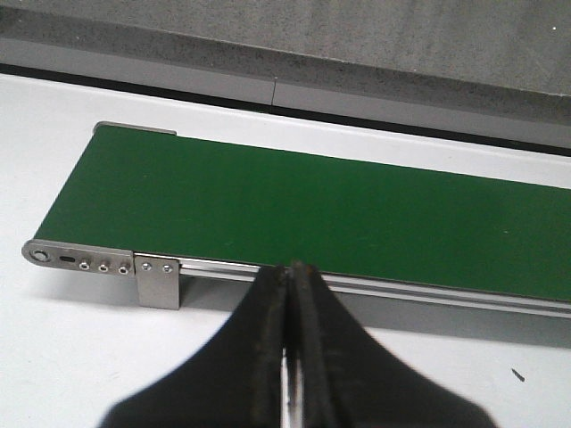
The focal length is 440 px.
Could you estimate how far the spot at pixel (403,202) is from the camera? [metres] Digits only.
0.418
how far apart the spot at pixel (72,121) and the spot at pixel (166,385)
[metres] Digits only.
0.544
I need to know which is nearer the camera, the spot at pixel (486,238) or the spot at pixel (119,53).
spot at pixel (486,238)
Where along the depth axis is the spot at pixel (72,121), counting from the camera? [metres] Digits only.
0.537
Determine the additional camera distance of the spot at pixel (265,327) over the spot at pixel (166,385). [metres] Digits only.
0.020
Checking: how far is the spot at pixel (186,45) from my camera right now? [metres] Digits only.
0.547
